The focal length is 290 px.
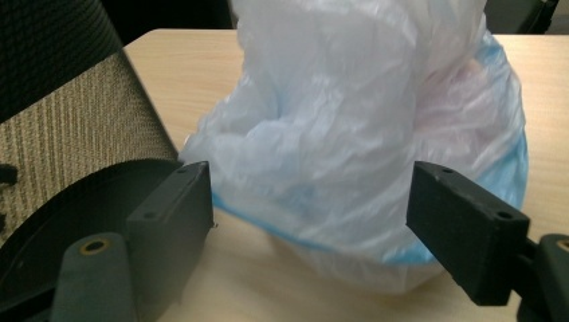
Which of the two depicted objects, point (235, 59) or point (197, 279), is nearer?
point (197, 279)

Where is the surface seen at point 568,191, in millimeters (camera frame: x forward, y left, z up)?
(224, -220, -24)

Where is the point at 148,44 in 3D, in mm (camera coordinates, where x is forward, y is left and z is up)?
(609, 285, 243)

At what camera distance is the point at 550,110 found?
0.282m

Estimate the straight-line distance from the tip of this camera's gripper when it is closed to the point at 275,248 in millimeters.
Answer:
140

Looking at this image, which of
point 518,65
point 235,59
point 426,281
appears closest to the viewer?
point 426,281

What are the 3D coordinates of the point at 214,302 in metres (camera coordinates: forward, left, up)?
(0.215, 0.052, -0.105)

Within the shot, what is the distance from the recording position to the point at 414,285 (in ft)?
0.620

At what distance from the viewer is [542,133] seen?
0.872ft

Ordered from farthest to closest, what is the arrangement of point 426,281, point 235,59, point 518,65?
point 235,59 → point 518,65 → point 426,281

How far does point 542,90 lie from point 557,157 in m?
0.098

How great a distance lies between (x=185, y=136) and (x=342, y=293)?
10.10 inches

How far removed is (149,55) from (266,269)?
511 millimetres

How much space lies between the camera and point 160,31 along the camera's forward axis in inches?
25.74

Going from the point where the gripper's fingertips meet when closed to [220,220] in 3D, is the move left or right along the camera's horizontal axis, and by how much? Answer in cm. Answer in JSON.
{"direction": "left", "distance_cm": 6.6}

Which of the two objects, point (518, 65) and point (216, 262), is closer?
point (216, 262)

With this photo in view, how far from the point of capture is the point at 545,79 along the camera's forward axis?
311mm

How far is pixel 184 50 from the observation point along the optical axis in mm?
550

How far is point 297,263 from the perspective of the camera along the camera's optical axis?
223 millimetres

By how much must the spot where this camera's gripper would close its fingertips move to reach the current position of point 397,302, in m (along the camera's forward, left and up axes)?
(0.080, -0.067, -0.088)

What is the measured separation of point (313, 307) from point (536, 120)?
10.79 inches

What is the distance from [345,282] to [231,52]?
1.386ft

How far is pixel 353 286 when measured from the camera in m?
0.204

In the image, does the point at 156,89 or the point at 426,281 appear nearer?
the point at 426,281

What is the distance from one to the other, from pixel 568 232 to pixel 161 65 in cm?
57.4

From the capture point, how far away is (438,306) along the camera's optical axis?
18.6 cm

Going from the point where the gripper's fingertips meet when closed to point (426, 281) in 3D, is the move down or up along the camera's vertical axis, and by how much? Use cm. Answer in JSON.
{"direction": "down", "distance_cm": 7.5}
